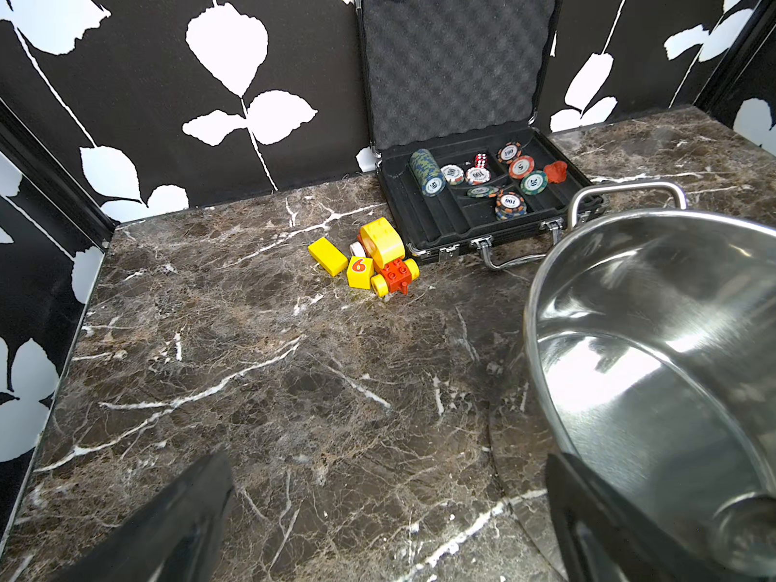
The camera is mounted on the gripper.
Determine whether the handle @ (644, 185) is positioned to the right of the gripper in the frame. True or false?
true
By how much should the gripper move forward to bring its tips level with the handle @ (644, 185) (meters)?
Something like 0.217 meters.
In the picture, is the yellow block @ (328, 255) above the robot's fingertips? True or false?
True.
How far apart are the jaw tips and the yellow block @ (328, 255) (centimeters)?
That's about 38.2 centimeters.
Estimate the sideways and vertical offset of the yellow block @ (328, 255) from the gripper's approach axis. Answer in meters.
It's 0.082 meters left and 0.088 meters down in the gripper's frame.
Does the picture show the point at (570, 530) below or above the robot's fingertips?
The point at (570, 530) appears below the robot's fingertips in the picture.
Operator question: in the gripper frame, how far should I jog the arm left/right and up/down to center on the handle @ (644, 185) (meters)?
The alignment correction needed for the handle @ (644, 185) in the gripper frame is 0.218 meters right and 0.032 meters up.
